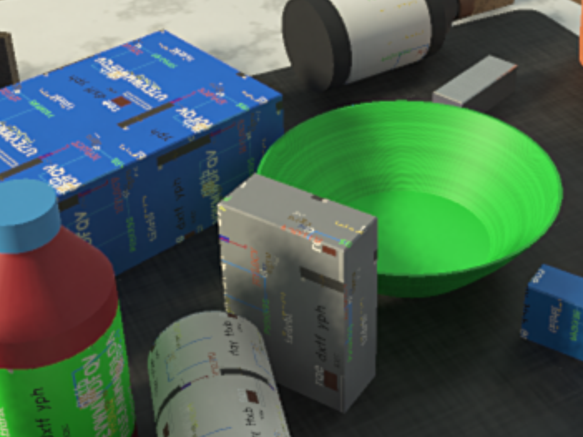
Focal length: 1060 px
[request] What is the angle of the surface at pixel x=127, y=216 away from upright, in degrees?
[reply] 0
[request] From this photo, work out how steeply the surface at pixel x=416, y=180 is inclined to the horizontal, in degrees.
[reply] 47
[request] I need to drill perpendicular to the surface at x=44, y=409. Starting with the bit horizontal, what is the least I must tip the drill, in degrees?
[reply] 0
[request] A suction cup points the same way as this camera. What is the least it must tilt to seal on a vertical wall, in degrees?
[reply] 37
